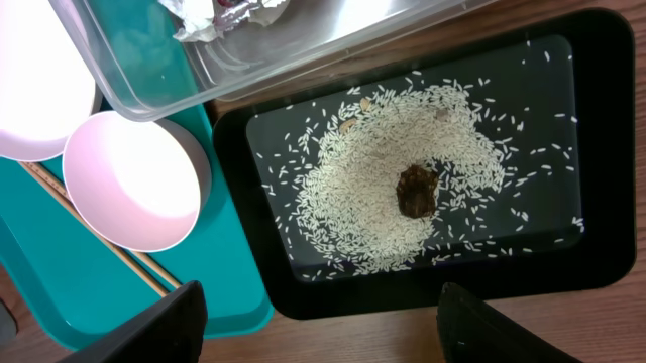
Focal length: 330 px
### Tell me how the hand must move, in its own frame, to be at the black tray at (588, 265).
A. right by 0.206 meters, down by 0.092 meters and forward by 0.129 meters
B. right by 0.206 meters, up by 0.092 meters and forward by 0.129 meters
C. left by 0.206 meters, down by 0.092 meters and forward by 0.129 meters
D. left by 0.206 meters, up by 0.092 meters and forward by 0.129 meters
A.

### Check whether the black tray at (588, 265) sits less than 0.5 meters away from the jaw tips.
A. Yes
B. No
A.

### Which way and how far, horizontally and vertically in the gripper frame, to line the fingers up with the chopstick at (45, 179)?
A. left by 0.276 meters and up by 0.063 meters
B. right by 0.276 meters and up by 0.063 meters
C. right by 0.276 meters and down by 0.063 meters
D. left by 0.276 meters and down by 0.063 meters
D.

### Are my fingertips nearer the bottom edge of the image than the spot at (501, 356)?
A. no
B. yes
A.

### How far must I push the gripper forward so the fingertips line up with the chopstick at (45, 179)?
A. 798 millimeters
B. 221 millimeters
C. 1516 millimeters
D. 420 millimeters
B.

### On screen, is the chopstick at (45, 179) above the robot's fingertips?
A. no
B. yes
B.

